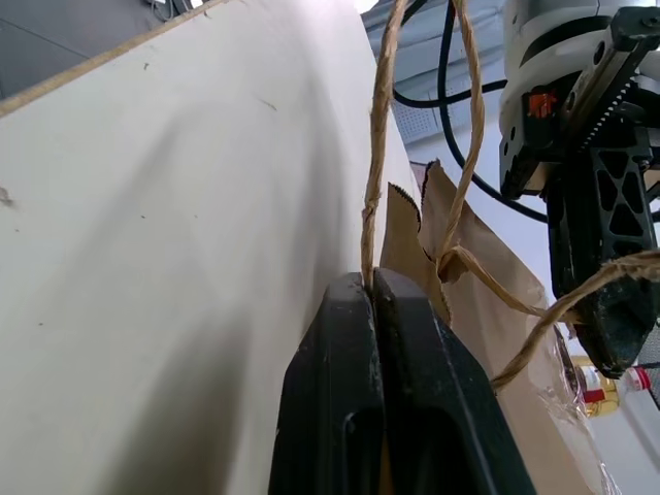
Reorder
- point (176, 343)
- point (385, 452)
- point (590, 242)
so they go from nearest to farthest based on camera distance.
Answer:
point (385, 452), point (176, 343), point (590, 242)

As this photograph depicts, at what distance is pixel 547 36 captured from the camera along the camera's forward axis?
16.7 cm

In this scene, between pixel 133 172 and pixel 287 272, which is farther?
pixel 287 272

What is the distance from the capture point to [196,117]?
12.4 cm

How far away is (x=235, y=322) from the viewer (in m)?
0.11

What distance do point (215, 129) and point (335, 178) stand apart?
0.406 feet

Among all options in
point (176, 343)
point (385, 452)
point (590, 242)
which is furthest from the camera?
point (590, 242)

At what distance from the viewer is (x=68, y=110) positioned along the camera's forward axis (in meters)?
0.08

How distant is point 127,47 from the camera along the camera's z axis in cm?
10.5

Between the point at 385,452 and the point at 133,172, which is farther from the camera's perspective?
the point at 133,172

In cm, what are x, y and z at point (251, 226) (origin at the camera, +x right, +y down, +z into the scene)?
(-2.5, -0.7, 13.6)

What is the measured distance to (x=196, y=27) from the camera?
142mm

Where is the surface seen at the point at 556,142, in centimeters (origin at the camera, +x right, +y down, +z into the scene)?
(8.0, -3.6, 13.9)

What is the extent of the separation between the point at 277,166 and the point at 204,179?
55mm

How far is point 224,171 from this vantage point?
0.13m

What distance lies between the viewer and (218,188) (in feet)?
0.41

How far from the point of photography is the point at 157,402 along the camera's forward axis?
8.4 centimetres

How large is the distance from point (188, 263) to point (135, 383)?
32 millimetres

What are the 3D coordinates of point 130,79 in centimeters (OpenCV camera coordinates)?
(-4.9, -4.3, 10.2)

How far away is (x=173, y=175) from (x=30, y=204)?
0.131 feet

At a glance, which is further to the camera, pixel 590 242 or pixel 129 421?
pixel 590 242

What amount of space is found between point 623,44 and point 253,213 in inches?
4.64
